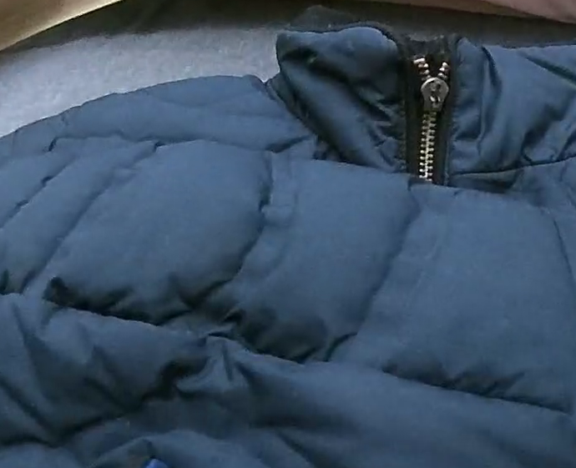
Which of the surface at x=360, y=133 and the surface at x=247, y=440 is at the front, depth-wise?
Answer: The surface at x=247, y=440, I think.
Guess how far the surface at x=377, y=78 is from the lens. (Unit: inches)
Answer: Looks like 7.4 in.
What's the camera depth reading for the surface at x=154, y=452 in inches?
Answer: Around 4.4 in.
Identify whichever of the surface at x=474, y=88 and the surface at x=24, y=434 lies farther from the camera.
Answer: The surface at x=474, y=88, I'd say.
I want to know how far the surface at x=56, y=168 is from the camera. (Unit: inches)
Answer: About 7.1 in.
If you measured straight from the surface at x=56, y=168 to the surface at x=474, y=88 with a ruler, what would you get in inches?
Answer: ~6.3 in
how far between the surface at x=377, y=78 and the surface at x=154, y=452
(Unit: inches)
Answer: roughly 5.9 in
